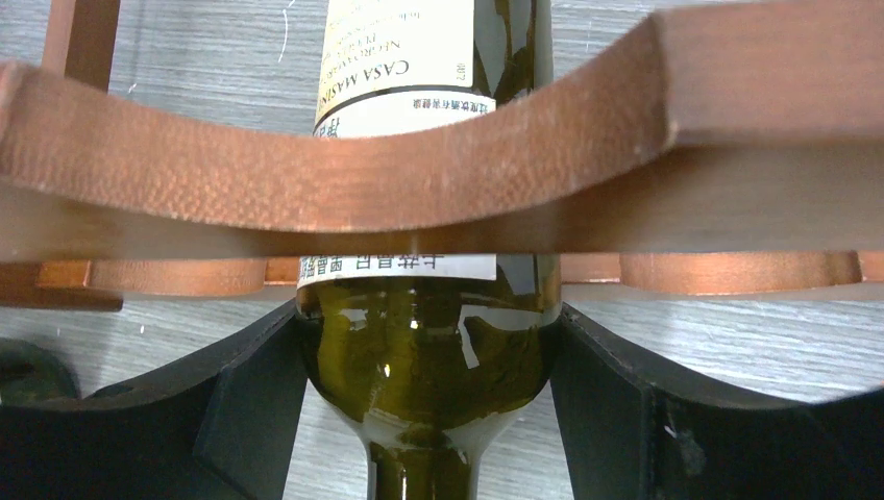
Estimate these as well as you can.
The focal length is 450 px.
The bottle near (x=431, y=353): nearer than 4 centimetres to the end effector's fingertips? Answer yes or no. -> no
